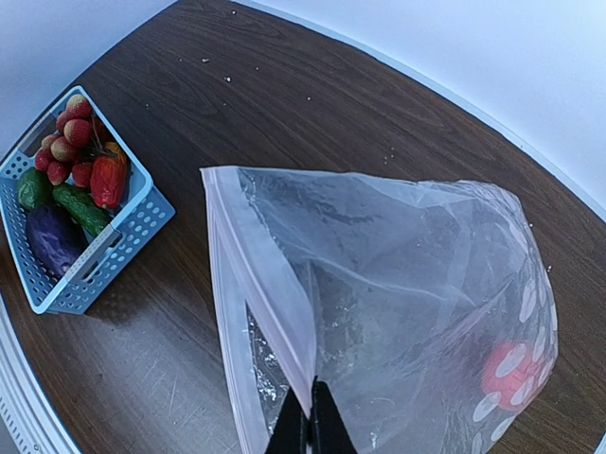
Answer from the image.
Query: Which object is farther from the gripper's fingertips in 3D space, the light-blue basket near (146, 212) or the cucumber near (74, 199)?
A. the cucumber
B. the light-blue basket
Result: A.
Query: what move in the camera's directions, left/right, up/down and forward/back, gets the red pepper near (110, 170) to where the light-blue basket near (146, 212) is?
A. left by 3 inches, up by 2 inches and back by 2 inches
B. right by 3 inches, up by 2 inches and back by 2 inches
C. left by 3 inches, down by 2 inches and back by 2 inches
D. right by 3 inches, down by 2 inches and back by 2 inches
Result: D.
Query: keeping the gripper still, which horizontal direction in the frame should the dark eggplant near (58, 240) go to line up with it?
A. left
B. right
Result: B.
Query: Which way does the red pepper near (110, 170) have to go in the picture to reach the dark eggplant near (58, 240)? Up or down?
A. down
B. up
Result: A.
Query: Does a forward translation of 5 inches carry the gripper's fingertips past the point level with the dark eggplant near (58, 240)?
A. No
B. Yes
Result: A.
